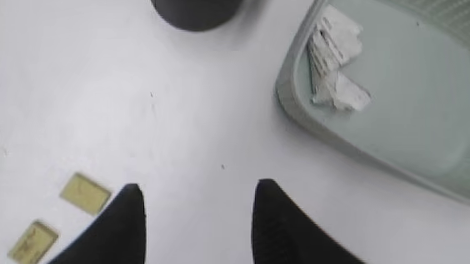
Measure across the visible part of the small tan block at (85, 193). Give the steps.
Actual size ≈ 2.2 cm
Edges: (78, 206), (93, 181)
Size in pixels = √((93 − 78)² + (206 − 181)²) = 29 px
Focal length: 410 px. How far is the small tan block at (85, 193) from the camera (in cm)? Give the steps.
Distance = focal length × actual size ÷ size in pixels = 410 × 2.2 ÷ 29 = 31.1 cm
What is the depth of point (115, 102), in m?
0.323
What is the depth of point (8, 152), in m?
0.318
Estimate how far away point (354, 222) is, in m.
0.345
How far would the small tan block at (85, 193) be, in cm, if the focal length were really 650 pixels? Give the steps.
Distance = focal length × actual size ÷ size in pixels = 650 × 2.2 ÷ 29 = 49.3 cm
